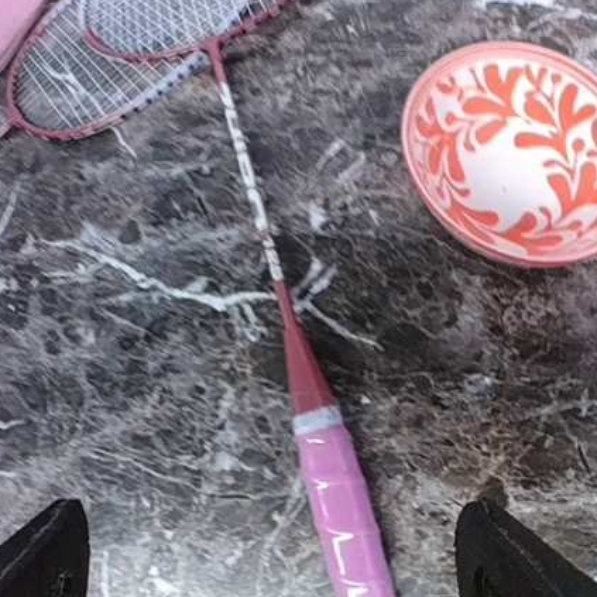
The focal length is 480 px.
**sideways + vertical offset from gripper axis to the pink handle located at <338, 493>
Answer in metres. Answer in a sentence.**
The in-plane displacement from the gripper axis to the pink handle located at <338, 493> amounts to 0.029 m to the right and 0.078 m down.

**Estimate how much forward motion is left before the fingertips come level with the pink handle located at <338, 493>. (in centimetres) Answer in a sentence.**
The forward offset of the pink handle located at <338, 493> from the gripper's fingertips along the gripper's pointing direction is 7.6 cm.

